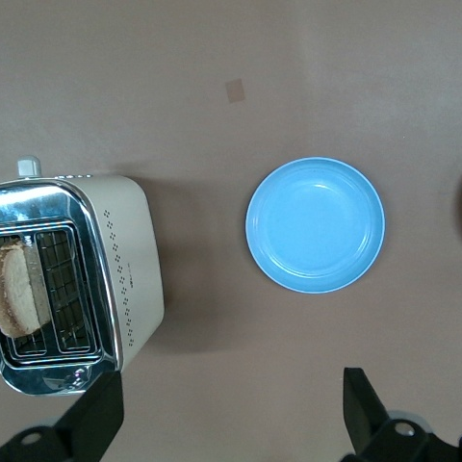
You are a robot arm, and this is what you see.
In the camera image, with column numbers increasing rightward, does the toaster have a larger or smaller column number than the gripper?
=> smaller
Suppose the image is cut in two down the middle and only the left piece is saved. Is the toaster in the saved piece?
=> yes
